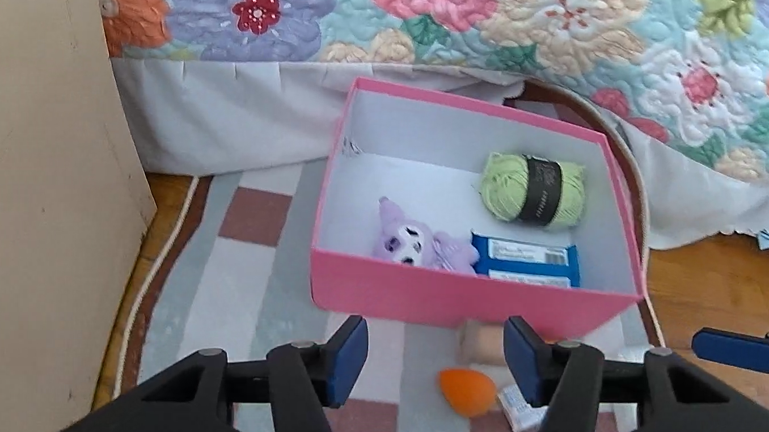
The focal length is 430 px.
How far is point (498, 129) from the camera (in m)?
0.447
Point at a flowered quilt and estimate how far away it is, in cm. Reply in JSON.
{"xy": [712, 10], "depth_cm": 29.0}
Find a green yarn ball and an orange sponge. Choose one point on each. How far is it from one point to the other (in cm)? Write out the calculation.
Green yarn ball: at (504, 182), depth ≈ 43.5 cm
Orange sponge: at (469, 392), depth ≈ 33.2 cm
Gap across the image ≈ 18.9 cm
Depth gap = 43.5 - 33.2 = 10.3 cm
Straight-line distance = √(gap across the image² + depth gap²) = √(18.9² + 10.3²) = 21.5 cm
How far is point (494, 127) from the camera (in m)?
0.445
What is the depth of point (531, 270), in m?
0.429
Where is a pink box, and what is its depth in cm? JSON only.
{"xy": [419, 148], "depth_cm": 48.0}
